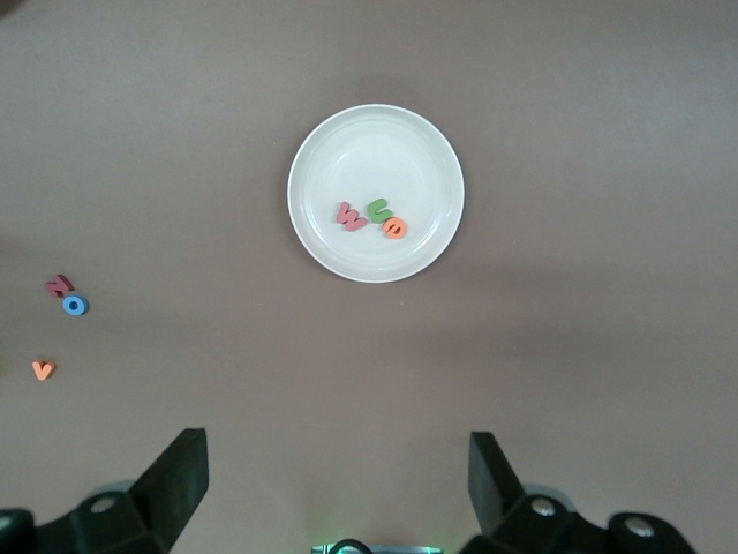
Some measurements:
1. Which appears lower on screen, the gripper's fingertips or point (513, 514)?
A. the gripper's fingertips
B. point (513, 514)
B
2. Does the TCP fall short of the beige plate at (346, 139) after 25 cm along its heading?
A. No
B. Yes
B
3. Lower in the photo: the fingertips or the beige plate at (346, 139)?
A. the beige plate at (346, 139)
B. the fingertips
B
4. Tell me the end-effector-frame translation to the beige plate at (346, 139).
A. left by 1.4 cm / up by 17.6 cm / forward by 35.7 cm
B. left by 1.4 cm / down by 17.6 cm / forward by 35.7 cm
A
